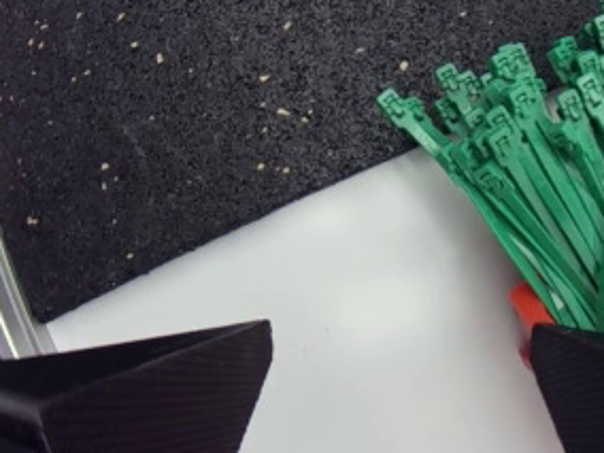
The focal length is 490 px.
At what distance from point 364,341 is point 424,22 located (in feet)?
0.550

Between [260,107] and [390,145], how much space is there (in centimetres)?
6.8

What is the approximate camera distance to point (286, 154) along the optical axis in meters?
0.238

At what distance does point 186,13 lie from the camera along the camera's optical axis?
0.242 m

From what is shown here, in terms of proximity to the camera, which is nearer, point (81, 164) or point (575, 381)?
point (575, 381)

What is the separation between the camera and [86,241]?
0.254 metres

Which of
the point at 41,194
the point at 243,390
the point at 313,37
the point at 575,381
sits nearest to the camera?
the point at 575,381

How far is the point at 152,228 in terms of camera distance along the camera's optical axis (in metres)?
0.248

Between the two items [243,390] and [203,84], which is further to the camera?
[203,84]

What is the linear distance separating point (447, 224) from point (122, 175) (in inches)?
6.84

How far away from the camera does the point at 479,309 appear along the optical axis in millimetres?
236

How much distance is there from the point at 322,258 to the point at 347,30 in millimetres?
116

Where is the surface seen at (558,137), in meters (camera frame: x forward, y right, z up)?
(0.144, 0.085, 0.030)

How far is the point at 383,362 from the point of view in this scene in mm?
243

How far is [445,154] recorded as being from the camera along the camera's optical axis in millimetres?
161

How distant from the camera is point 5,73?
0.260 metres

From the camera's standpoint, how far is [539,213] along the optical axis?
0.521ft

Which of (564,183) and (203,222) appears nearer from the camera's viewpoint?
(564,183)

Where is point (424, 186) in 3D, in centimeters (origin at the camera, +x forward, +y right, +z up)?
(23.5, 6.1, 2.0)

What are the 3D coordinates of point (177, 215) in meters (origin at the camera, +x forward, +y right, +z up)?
(0.246, -0.065, 0.005)

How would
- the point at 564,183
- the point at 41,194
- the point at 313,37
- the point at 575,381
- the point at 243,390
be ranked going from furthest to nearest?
the point at 41,194 → the point at 313,37 → the point at 564,183 → the point at 243,390 → the point at 575,381

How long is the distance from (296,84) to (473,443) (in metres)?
0.217

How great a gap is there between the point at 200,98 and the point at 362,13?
94 millimetres
